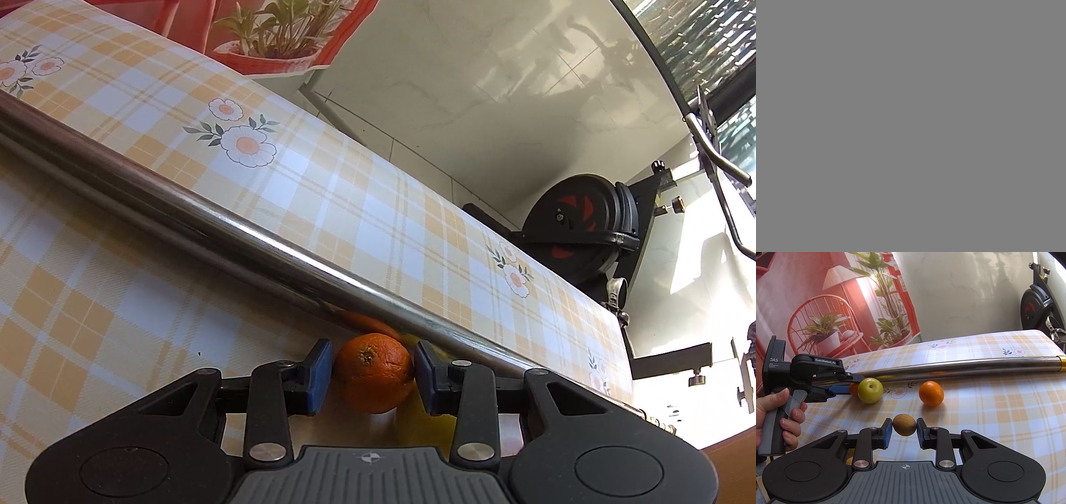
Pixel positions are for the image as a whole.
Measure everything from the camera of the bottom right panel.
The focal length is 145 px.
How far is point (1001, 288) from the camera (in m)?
0.800
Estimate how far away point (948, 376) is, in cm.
24.2
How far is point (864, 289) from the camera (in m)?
0.722
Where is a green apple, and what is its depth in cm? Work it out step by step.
Pixel: (870, 390)
Edge pixels: (860, 400), (879, 381)
Size in the image = √((879 - 860)² + (400 - 381)²) = 27 px
Real size ≈ 4.8 cm
Depth = focal length · real size / size in the image = 145 · 4.8 / 27 = 25.8 cm
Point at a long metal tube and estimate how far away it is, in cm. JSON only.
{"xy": [949, 368], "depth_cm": 23.5}
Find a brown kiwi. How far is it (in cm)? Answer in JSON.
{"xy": [904, 424], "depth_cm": 13.1}
